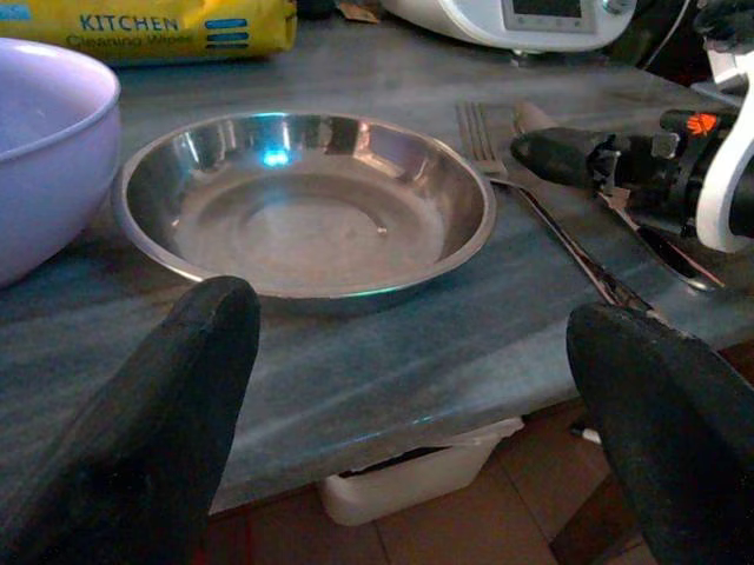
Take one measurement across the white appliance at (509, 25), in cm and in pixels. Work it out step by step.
Real size ≈ 23.3 cm
Opposite edges: (422, 25), (626, 25)
Apparent size = 626 − 422 = 204 px
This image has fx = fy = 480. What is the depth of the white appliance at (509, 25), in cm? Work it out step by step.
Depth = focal length × real size / apparent size = 480 × 23.3 / 204 = 54.8 cm
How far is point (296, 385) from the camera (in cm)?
15.6
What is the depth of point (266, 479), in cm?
13.5
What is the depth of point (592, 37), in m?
0.533
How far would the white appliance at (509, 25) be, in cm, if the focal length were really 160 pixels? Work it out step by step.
Depth = focal length × real size / apparent size = 160 × 23.3 / 204 = 18.3 cm
